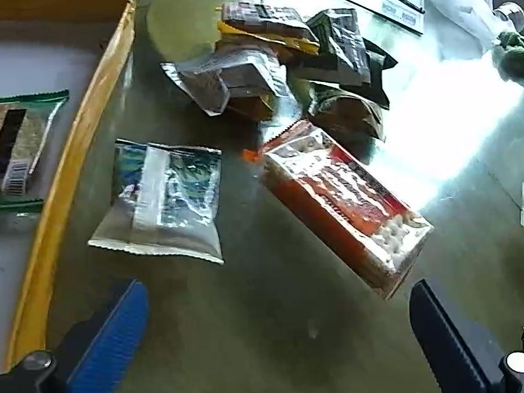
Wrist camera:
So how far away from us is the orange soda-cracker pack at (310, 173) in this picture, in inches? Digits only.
8.9
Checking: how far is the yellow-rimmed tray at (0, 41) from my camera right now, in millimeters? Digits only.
247
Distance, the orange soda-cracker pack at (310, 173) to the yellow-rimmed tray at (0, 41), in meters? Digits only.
0.282
